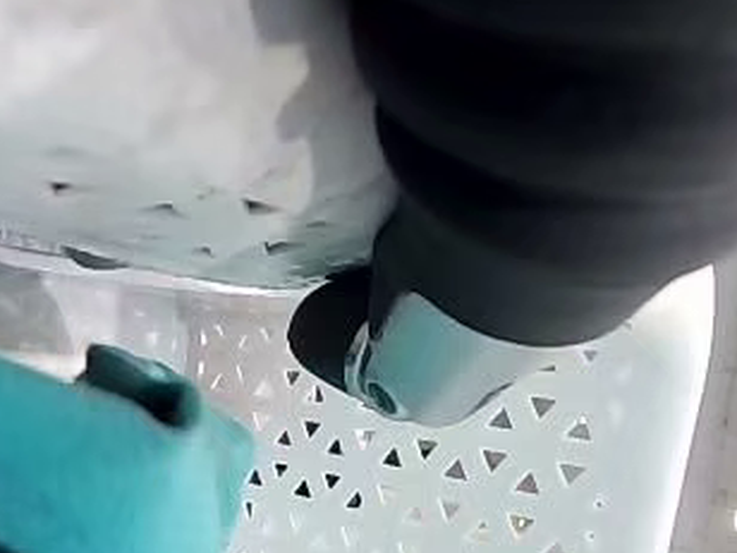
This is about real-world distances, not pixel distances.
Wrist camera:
A straight line from the spot at pixel (544, 195) to the spot at pixel (101, 530) would be 5.9 centimetres long.
A straight line from the spot at pixel (508, 441) to the spot at pixel (577, 25) would be 12.7 centimetres long.
A straight line from the spot at pixel (513, 448) to the spot at pixel (142, 113) would be 12.9 centimetres long.
